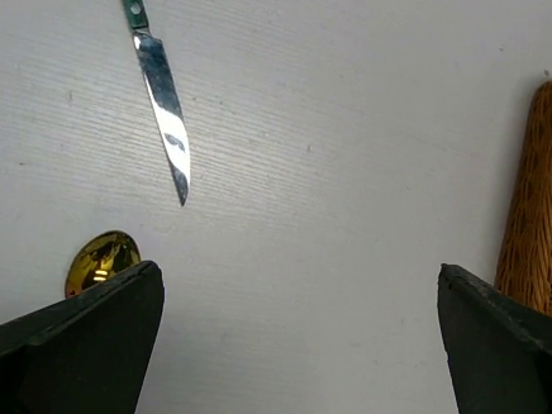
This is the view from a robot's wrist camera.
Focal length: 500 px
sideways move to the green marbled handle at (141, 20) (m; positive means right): -0.113
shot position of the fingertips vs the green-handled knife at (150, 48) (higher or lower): lower
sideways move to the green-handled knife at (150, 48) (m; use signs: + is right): -0.108
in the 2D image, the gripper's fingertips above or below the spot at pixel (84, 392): above
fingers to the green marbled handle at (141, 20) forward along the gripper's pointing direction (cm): 22.9
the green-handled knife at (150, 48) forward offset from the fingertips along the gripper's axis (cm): 21.8
